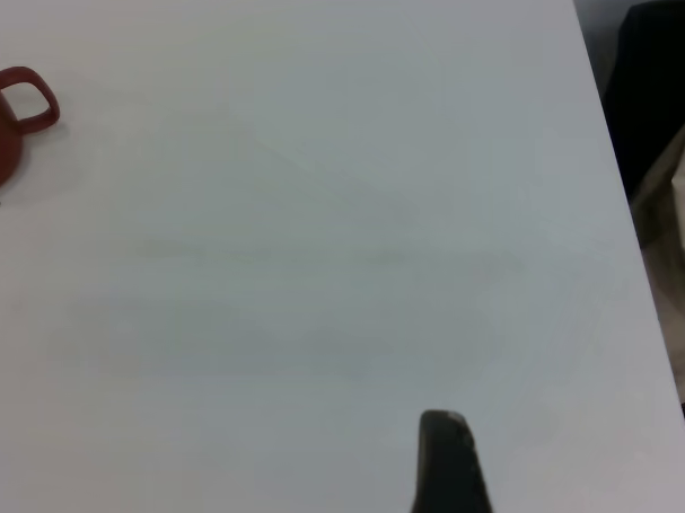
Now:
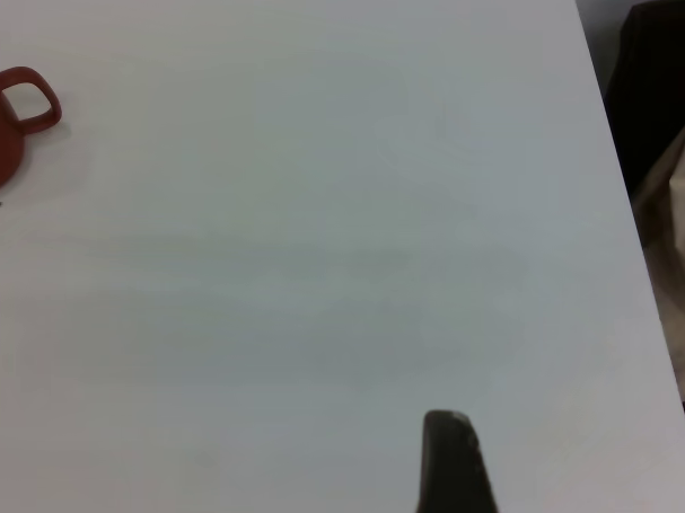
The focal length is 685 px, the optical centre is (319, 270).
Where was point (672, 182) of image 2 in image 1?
[674, 181]
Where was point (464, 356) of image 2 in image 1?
[461, 356]
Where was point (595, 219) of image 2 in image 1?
[592, 219]
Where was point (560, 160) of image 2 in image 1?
[557, 160]
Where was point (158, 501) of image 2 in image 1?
[156, 500]
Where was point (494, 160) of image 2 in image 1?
[492, 160]
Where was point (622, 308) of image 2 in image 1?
[619, 307]
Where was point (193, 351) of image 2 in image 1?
[191, 350]
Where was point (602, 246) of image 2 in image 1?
[599, 246]
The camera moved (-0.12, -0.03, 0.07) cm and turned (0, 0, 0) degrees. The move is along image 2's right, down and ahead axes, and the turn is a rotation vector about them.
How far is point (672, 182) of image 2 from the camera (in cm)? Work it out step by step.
Match in image 1: (674, 181)
Lens distortion: small
Without the rotation = (674, 181) rotated by (0, 0, 0) degrees = (674, 181)
Disparity in x = 674 - 672 = 2 px, too small to triangulate
Depth by eye ≈ 76.2 cm
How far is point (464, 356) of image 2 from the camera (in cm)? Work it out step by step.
Match in image 1: (461, 356)
Lens distortion: small
Without the rotation = (461, 356) rotated by (0, 0, 0) degrees = (461, 356)
Disparity in x = 461 - 464 = -3 px, too small to triangulate
Depth by eye ≈ 49.9 cm
